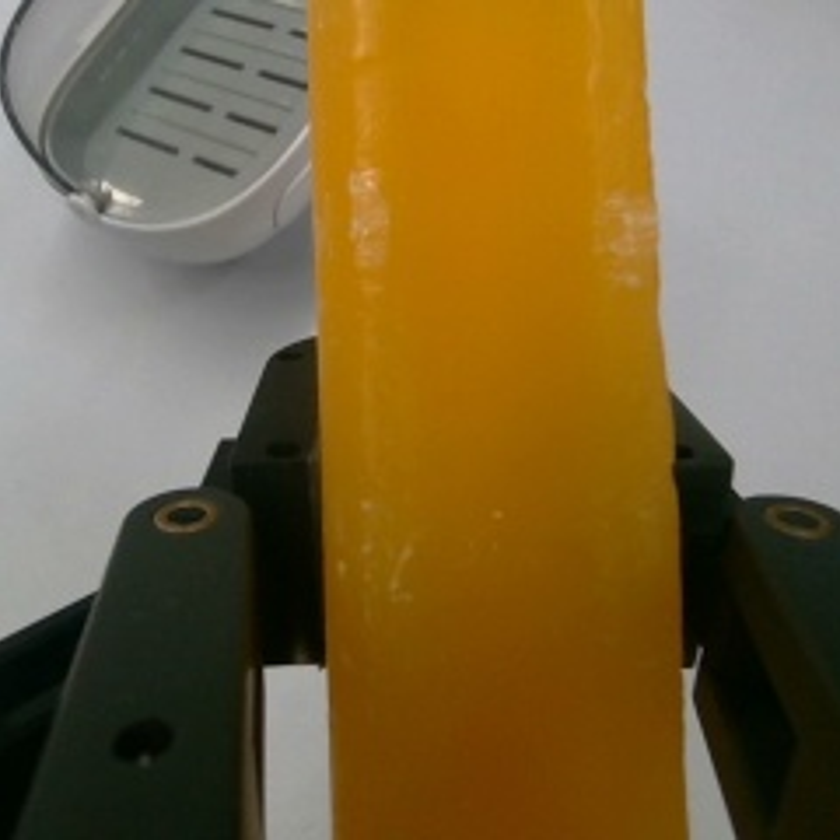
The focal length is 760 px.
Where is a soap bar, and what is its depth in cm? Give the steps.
Position in the image: (498, 502)
Opposite edges: (323, 425), (666, 413)
Size in pixels = sqrt((666 - 323)**2 + (425 - 413)**2) = 343 px
True size ~ 3.4 cm
Depth = focal length * true size / size in pixels = 760 * 3.4 / 343 = 7.5 cm
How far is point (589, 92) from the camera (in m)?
0.077
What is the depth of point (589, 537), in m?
0.074
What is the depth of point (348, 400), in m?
0.075
